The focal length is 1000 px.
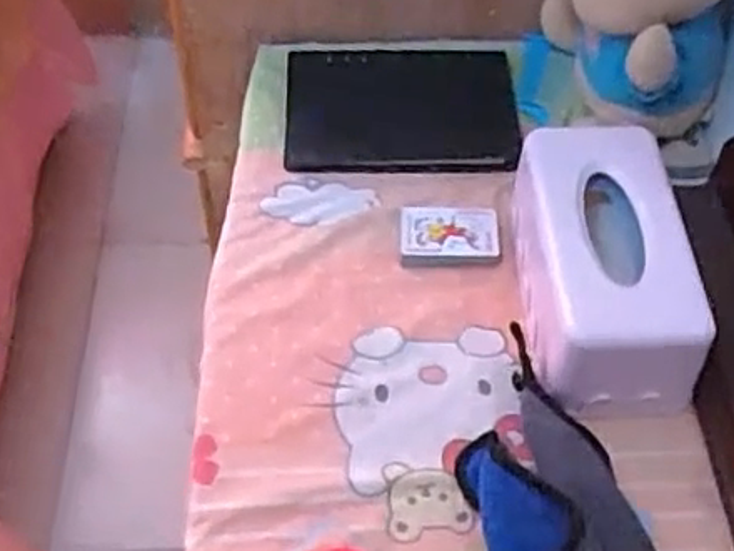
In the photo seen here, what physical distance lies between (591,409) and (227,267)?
0.35 metres

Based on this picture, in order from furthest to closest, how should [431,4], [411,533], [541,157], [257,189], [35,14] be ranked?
[35,14] → [431,4] → [257,189] → [541,157] → [411,533]

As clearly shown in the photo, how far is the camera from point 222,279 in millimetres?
909

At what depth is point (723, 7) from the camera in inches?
35.97

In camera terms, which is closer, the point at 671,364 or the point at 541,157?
the point at 671,364

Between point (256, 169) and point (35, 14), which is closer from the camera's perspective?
point (256, 169)

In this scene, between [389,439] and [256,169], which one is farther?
[256,169]

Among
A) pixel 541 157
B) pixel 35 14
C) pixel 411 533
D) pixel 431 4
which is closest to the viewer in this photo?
pixel 411 533

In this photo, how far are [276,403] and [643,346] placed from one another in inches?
11.60

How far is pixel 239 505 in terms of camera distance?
29.99 inches

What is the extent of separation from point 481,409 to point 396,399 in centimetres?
7.1

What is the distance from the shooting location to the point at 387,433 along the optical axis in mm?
806

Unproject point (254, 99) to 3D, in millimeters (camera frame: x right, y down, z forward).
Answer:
(-115, -180, 1019)

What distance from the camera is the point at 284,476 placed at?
30.74 inches

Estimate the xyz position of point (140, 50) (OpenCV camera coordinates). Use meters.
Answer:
(-0.471, -0.467, 2.080)

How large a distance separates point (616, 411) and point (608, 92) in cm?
30.6

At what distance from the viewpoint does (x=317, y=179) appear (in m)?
0.98

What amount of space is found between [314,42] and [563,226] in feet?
1.33

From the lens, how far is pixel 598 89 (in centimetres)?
93.3

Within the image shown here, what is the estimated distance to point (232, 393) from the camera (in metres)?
0.81

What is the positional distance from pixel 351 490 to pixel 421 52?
1.765ft

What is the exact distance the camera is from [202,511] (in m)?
0.76

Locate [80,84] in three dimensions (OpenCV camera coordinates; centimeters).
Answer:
(-51.8, -34.6, 181.1)
